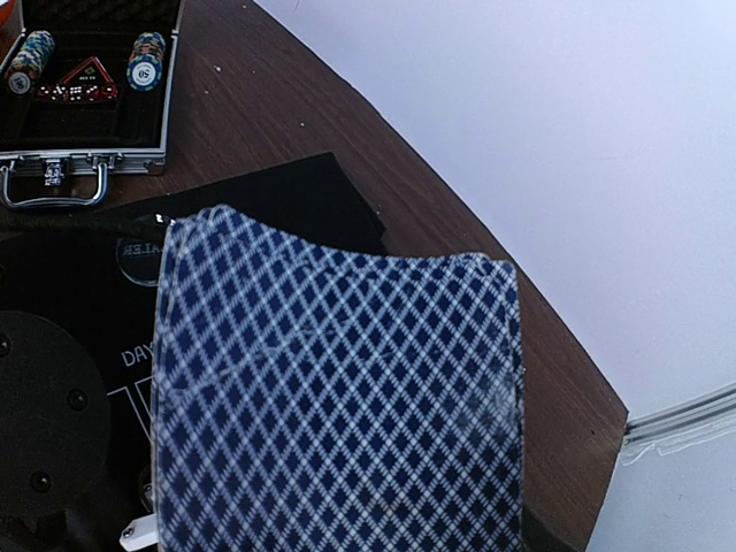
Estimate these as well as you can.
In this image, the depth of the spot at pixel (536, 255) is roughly 49.3 cm.
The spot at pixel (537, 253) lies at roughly 49.0 cm from the camera.
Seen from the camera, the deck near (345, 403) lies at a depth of 5.6 cm.
